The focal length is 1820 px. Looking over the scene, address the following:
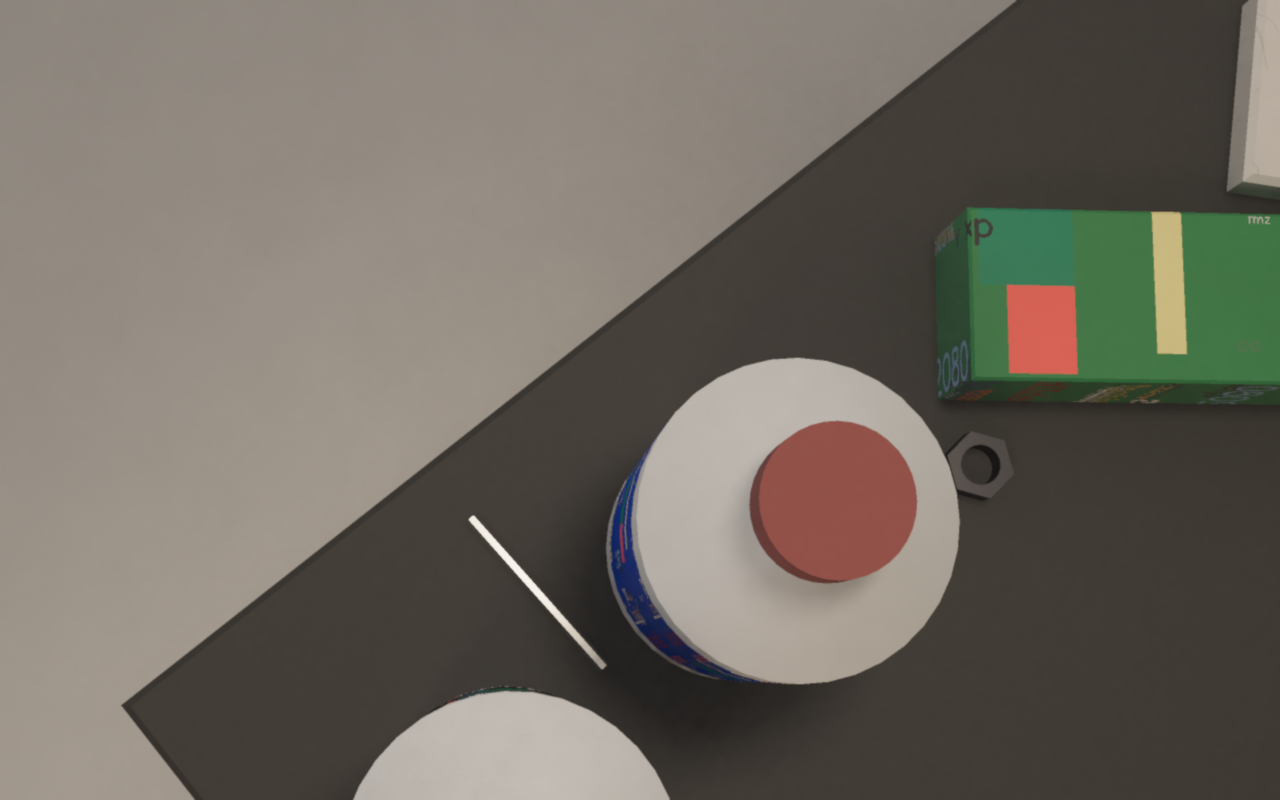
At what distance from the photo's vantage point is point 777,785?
474mm

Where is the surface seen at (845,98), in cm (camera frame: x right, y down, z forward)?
(16.4, -24.1, 145.2)

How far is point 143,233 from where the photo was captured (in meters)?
1.390

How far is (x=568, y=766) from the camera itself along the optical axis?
0.342 m

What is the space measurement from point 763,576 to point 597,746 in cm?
4.6

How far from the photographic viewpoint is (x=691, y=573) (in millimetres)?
370

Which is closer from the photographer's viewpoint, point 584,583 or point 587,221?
point 584,583

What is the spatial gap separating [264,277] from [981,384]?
1.005m

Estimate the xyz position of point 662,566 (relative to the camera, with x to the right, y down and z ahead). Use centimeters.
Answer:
(0.5, 3.4, 37.5)

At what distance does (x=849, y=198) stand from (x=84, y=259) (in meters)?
1.008

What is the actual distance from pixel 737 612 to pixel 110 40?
117.3 cm

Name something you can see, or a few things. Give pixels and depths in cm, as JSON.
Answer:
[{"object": "bottle", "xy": [785, 527], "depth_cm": 33.9}]

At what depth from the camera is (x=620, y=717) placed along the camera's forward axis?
1.551 ft

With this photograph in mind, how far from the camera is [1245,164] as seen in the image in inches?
19.50

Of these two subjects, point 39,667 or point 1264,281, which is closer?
point 1264,281

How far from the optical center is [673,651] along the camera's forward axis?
0.433 metres

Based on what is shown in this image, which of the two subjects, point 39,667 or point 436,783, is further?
point 39,667

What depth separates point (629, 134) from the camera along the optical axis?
1.433m
